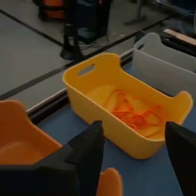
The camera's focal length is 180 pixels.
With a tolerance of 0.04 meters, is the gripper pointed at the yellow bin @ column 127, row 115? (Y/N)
N
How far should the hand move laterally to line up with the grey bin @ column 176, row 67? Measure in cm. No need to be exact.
right by 11
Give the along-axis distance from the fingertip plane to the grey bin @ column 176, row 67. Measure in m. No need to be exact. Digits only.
0.28
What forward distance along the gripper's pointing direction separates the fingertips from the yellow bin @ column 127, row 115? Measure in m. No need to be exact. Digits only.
0.21
